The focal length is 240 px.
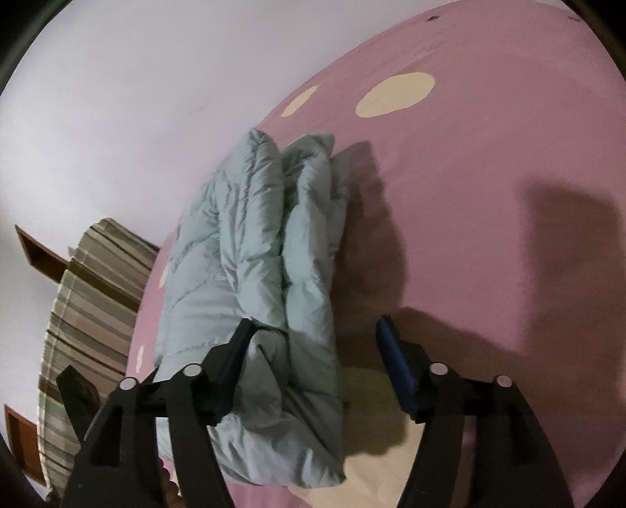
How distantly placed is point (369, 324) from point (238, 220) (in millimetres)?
114

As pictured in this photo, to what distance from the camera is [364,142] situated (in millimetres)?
219

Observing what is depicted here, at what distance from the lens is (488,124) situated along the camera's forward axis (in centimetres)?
12.5

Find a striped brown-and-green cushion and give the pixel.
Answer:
[90,297]

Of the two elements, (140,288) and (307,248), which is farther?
(140,288)

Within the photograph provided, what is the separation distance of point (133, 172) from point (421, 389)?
110.0 cm

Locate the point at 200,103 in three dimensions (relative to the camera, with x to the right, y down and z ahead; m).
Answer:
(-0.357, -0.487, 0.553)

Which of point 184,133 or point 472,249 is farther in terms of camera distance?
point 184,133

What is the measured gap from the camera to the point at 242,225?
15.9 centimetres

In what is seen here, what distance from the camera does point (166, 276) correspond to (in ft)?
2.11

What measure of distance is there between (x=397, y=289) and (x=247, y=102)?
0.70 metres

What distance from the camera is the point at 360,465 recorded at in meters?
0.09

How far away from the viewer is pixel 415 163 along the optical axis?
0.16 meters

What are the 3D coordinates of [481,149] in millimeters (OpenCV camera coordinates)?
(114, -79, 124)

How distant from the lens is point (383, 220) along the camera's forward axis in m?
0.16

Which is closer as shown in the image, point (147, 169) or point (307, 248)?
point (307, 248)

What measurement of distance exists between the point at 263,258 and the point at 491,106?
217 millimetres

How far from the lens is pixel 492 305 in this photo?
0.301ft
